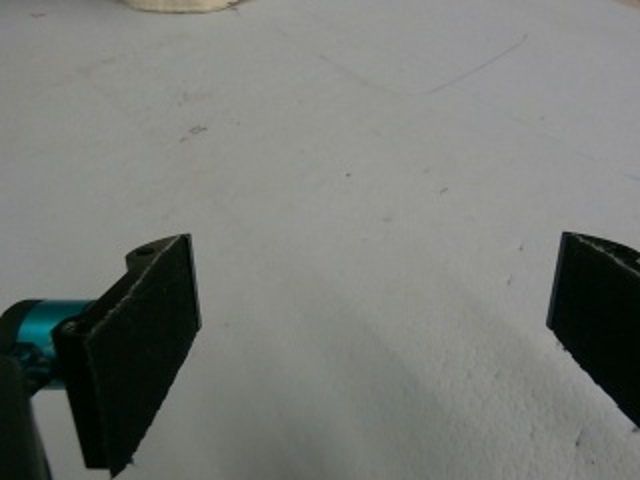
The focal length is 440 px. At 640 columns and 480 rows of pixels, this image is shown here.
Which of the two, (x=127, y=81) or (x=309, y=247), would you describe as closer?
(x=309, y=247)

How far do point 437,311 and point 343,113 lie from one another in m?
0.126

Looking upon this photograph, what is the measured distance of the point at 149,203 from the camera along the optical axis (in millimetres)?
190

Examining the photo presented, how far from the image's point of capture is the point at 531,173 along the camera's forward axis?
206 mm

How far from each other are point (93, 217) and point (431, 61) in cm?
21.5

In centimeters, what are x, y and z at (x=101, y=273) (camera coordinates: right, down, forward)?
(-8.3, 1.3, 16.6)

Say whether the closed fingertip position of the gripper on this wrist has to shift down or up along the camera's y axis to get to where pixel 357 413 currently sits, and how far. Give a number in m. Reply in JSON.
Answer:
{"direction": "down", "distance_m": 0.047}

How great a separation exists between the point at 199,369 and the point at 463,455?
3.36 inches

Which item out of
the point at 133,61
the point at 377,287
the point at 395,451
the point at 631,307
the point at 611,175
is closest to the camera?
the point at 631,307

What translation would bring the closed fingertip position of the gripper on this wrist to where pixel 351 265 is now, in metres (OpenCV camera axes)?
(0.001, 0.003, 0.058)

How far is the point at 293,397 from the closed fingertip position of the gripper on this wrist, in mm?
53

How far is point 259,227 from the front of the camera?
0.182 m

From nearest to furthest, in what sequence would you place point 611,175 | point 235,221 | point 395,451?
1. point 395,451
2. point 235,221
3. point 611,175

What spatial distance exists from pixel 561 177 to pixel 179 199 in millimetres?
178

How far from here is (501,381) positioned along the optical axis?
14.1cm

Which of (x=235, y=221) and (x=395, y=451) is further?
(x=235, y=221)

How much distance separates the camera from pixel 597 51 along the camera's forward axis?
11.25 inches

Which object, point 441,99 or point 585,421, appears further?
point 441,99

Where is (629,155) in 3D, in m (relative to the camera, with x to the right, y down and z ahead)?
(0.157, -0.043, 0.216)

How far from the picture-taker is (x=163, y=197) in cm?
19.2

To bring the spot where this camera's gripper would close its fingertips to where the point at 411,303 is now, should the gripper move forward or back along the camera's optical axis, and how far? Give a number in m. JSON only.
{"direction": "forward", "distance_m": 0.047}

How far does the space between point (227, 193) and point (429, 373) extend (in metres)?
0.113

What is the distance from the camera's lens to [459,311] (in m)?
0.157

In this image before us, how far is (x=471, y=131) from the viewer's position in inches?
8.94

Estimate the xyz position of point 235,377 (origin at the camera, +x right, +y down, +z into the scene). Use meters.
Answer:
(-0.027, 0.044, 0.141)

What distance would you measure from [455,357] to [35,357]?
0.397ft

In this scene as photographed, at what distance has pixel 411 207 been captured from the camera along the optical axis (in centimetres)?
19.1
